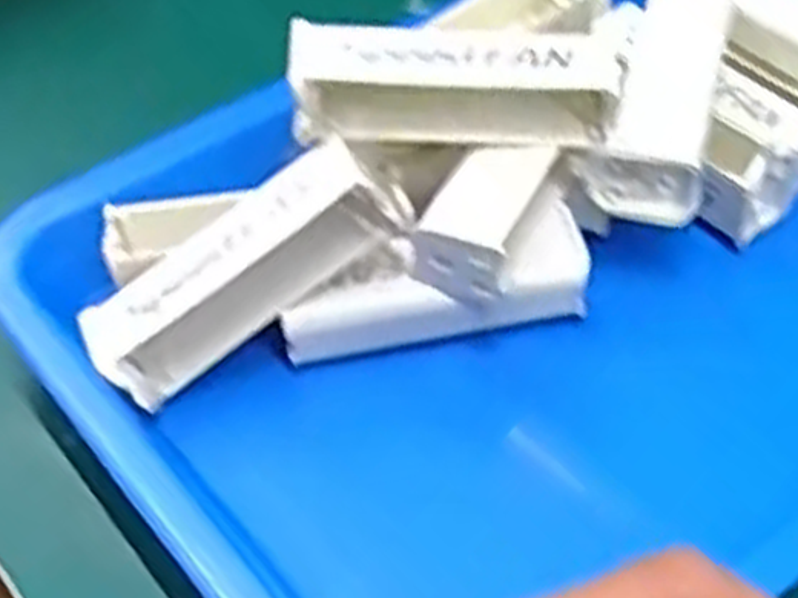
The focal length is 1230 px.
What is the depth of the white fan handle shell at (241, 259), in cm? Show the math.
Edge pixels: (102, 377), (372, 180)
True span ≈ 10.5 cm
Apparent span = √((372 - 102)² + (377 - 180)²) = 334 px
Distance from the camera = focal length · true span / apparent span = 1230 · 10.5 / 334 = 38.7 cm
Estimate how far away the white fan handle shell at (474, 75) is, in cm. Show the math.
Edge pixels: (287, 75), (619, 94)
True span ≈ 10.5 cm
Apparent span = √((619 - 287)² + (94 - 75)²) = 333 px
Distance from the camera = focal length · true span / apparent span = 1230 · 10.5 / 333 = 38.8 cm
